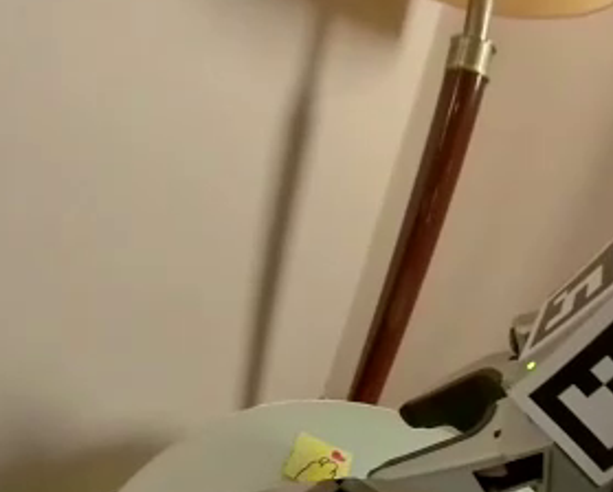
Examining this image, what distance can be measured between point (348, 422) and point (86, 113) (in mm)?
514

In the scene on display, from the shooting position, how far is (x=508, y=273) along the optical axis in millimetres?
672

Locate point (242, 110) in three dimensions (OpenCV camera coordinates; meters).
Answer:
(-0.105, -0.225, 0.546)

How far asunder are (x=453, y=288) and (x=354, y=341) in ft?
1.172

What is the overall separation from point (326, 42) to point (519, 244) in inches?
22.73

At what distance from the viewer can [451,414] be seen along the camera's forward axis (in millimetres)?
199

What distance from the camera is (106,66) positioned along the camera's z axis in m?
0.379

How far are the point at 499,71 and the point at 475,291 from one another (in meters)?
0.529

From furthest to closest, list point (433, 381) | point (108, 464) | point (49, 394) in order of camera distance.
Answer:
1. point (433, 381)
2. point (108, 464)
3. point (49, 394)

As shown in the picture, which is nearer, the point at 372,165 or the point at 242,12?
the point at 242,12

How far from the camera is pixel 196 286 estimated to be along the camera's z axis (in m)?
0.598

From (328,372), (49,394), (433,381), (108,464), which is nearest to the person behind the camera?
(49,394)

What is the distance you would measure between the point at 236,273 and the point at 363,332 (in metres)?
0.475

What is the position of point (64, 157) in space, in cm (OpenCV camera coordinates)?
(-30.5, -12.4, 38.0)

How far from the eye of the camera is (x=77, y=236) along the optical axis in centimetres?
42.2

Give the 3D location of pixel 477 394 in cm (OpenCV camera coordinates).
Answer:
(11.4, 9.6, 18.7)

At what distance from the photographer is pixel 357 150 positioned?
778 millimetres

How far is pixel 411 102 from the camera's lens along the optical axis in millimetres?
846

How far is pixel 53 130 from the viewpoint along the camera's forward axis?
1.182ft

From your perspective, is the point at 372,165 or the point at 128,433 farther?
the point at 372,165

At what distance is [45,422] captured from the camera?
43.5 centimetres

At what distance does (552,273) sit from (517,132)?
325 millimetres

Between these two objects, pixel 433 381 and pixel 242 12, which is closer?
pixel 242 12
